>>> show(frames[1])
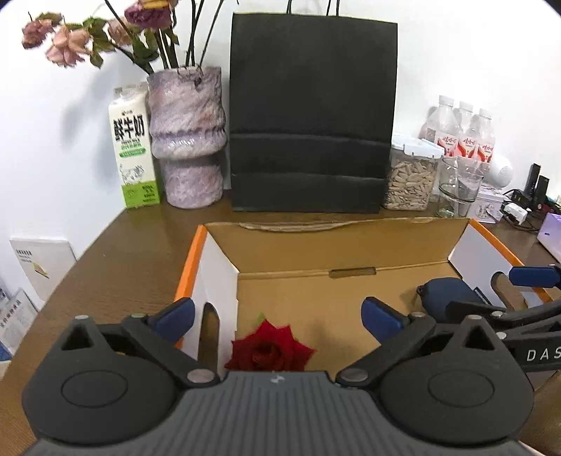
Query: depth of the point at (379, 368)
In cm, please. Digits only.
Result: 6.2
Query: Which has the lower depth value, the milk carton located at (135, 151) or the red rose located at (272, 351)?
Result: red rose
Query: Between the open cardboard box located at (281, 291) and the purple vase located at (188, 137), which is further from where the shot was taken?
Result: purple vase
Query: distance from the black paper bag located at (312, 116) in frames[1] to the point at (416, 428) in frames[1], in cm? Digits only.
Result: 38.9
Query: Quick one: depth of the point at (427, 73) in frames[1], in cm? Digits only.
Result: 39.2
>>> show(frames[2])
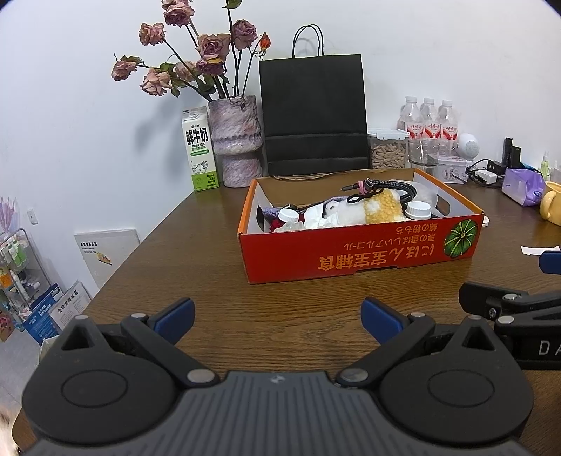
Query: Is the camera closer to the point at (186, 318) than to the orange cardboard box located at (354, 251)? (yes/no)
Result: yes
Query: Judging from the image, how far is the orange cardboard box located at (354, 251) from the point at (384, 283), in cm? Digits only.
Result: 5.6
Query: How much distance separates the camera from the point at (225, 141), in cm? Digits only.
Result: 61.9
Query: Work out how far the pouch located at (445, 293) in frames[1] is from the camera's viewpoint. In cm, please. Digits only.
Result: 20.9
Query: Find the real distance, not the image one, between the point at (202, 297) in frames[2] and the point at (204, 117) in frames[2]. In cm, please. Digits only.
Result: 51.2
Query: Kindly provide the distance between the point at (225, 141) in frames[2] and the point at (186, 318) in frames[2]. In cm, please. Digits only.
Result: 56.9
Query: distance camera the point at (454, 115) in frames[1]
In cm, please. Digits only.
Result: 41.6
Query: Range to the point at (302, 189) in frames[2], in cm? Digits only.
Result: 49.4
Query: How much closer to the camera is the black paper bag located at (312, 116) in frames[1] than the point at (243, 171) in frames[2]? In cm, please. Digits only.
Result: 30.8
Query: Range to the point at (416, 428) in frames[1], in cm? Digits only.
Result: 3.7
